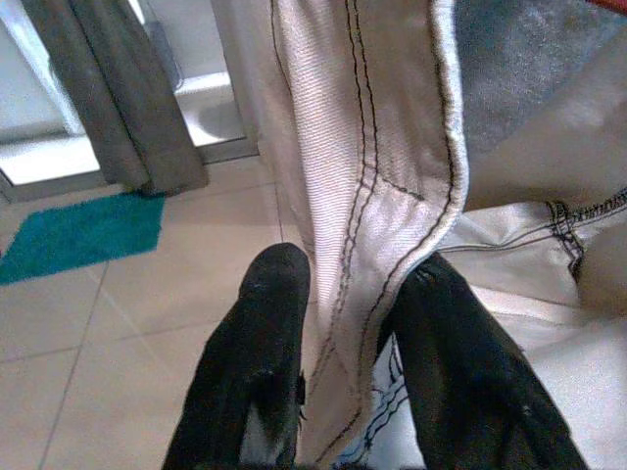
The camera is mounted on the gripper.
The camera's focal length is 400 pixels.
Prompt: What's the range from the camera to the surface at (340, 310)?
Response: The distance from the camera to the surface at (340, 310) is 9.3 cm.

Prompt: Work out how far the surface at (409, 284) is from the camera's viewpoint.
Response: Looking through the camera, the surface at (409, 284) is about 7.8 cm away.

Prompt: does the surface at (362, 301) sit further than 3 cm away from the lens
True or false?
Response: True

